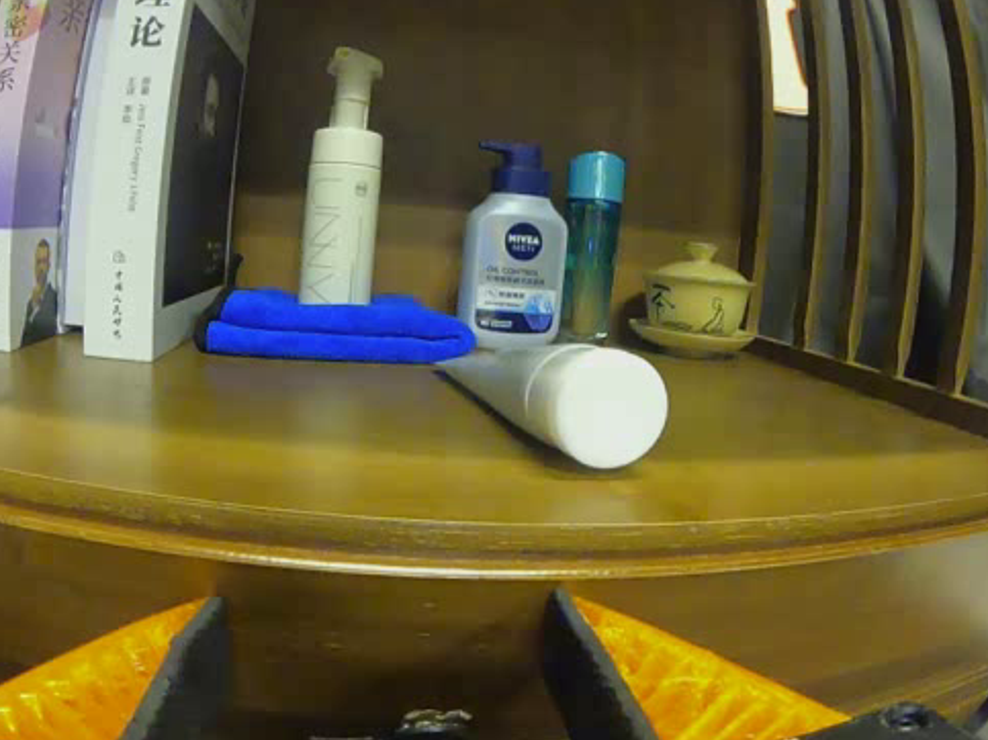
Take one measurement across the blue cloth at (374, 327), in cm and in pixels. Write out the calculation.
Physical size: about 12.8 cm
Opposite edges: (212, 321), (469, 332)
Size in the image = sqrt((469 - 212)^2 + (332 - 321)^2) = 257 px
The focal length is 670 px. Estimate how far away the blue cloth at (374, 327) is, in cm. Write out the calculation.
Depth = focal length * physical size / size in the image = 670 * 12.8 / 257 = 33.4 cm
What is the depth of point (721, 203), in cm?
47.6
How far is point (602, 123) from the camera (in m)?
0.466
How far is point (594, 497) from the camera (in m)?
0.167
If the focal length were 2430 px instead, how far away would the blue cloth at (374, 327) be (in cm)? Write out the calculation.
Depth = focal length * physical size / size in the image = 2430 * 12.8 / 257 = 121.0 cm
